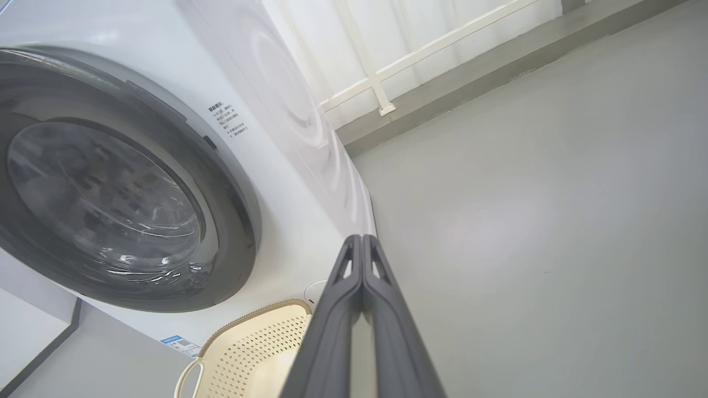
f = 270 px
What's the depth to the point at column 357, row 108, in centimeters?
Roughly 137.8 centimeters from the viewpoint.

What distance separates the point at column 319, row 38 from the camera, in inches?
I'd say 46.6 inches.

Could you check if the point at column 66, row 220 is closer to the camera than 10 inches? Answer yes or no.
No

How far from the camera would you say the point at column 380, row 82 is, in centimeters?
The depth is 125.6 centimeters.

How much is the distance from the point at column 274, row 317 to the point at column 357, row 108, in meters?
Somewhere around 1.115 meters.

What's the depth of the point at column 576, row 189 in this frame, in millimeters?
Roughly 607 millimeters.

